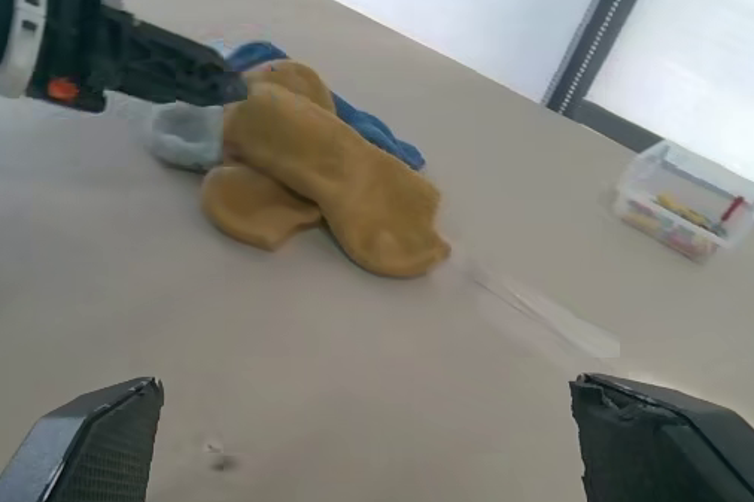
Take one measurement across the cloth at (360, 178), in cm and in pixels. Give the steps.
True size: about 14.3 cm
Endpoints: (224, 139), (439, 201)
Size in the image = sqrt((439 - 224)^2 + (201 - 139)^2) = 224 px
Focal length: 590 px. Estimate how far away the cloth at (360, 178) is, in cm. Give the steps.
Depth = focal length * true size / size in the image = 590 * 14.3 / 224 = 37.7 cm
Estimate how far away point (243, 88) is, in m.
0.32
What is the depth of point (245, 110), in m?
0.37
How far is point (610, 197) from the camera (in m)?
0.52
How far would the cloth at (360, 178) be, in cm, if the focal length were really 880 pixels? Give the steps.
Depth = focal length * true size / size in the image = 880 * 14.3 / 224 = 56.2 cm
